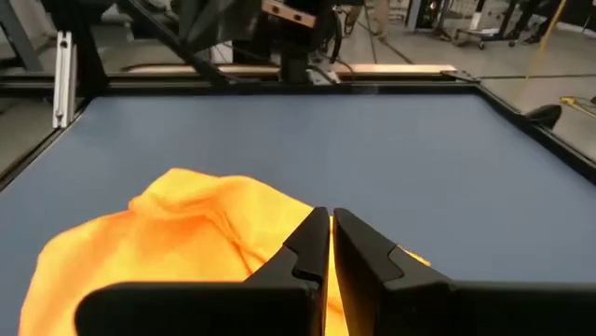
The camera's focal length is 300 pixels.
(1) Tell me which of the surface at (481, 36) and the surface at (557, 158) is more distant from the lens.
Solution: surface at (481, 36)
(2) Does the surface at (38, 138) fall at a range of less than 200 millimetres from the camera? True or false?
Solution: False.
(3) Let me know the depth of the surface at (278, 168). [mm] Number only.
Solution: 393
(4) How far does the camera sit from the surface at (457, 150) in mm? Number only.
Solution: 452
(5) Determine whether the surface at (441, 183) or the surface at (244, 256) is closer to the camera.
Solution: surface at (244, 256)
